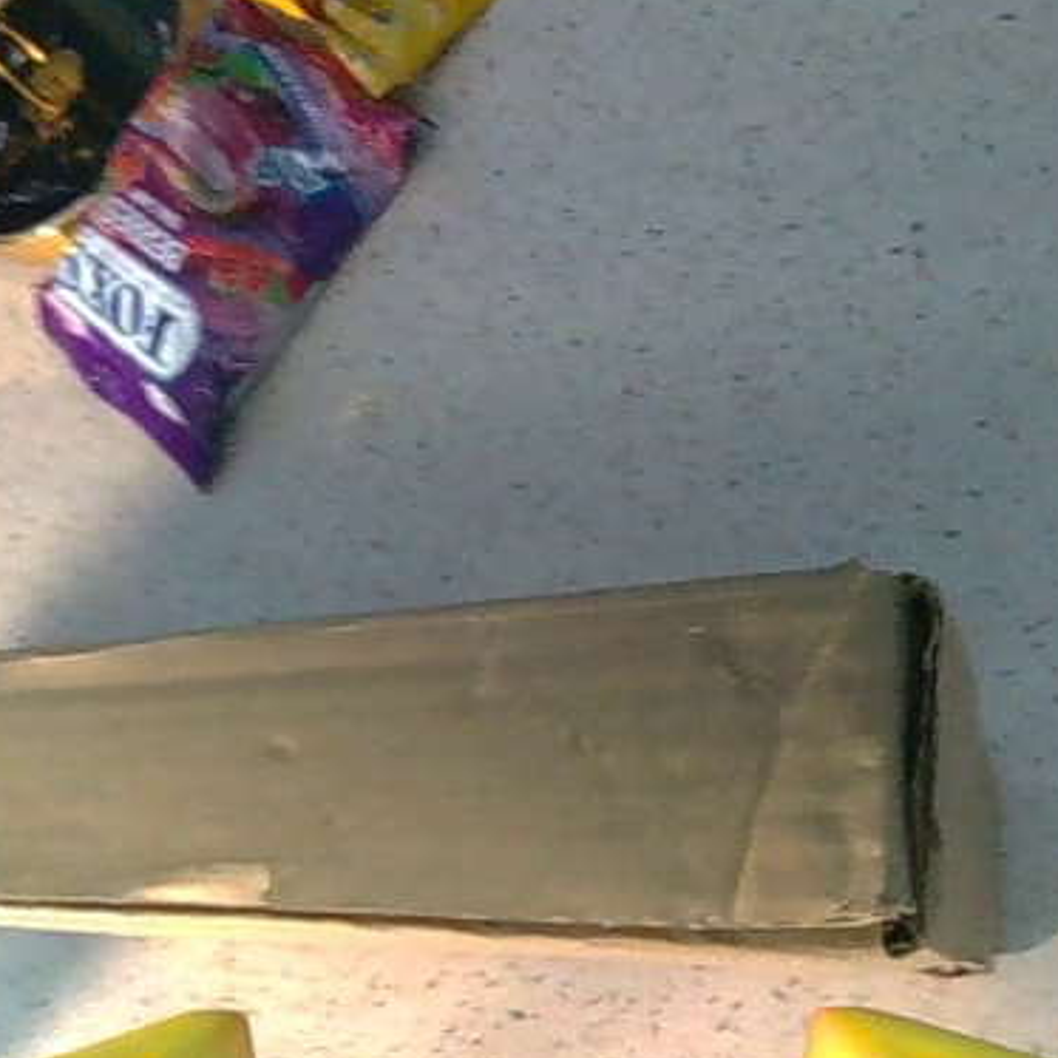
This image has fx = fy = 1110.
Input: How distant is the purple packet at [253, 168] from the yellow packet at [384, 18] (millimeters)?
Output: 75 millimetres.
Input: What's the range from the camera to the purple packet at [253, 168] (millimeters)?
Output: 412 millimetres.
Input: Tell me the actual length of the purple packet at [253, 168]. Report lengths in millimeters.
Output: 157 millimetres.
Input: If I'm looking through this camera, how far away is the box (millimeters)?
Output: 152 millimetres.
